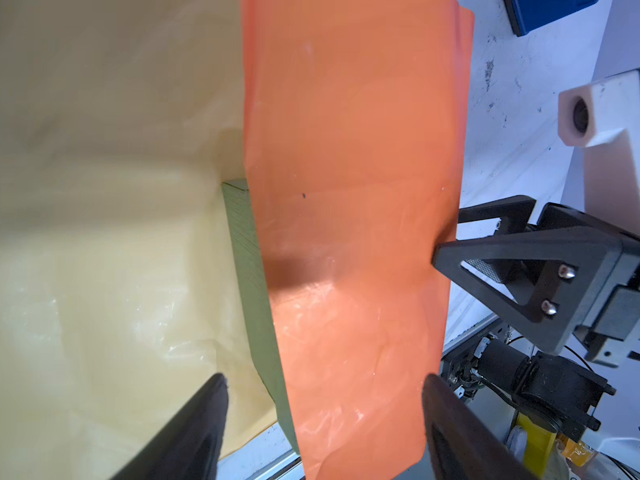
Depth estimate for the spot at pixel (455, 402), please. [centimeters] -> 7.8cm
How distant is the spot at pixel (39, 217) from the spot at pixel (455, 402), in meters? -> 0.179m
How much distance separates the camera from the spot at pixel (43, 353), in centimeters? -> 13.8cm
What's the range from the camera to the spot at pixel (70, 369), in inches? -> 5.7in
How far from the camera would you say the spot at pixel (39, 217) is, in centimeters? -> 12.4cm
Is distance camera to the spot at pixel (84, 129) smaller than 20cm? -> yes
